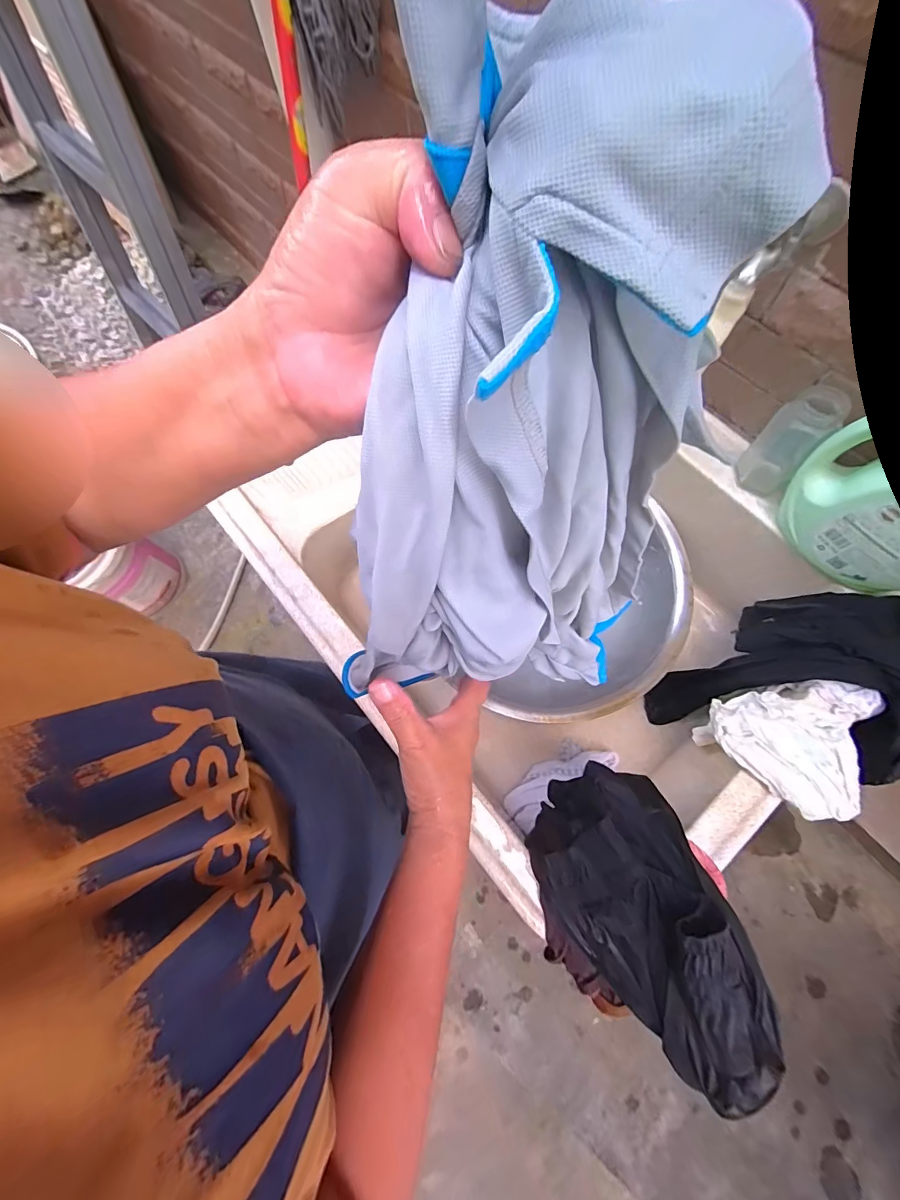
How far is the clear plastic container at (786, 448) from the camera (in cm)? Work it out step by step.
Opposite edges: (839, 388), (744, 490)
True span: about 15.9 cm
Span in pixels = sqrt((839 - 744)^2 + (490 - 388)^2) = 139 px
Focal length: about 440 px
Depth = focal length * true span / span in pixels = 440 * 15.9 / 139 = 50.3 cm
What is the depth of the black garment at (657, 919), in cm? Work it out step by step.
Opposite edges: (551, 784), (750, 1116)
True span: about 31.7 cm
Span in pixels = sqrt((750 - 551)^2 + (1116 - 784)^2) = 387 px
Depth = focal length * true span / span in pixels = 440 * 31.7 / 387 = 36.0 cm
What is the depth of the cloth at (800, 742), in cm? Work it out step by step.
Opposite edges: (708, 709), (883, 709)
True span: about 18.3 cm
Span in pixels = 883 - 708 = 175 px
Depth = focal length * true span / span in pixels = 440 * 18.3 / 175 = 46.0 cm
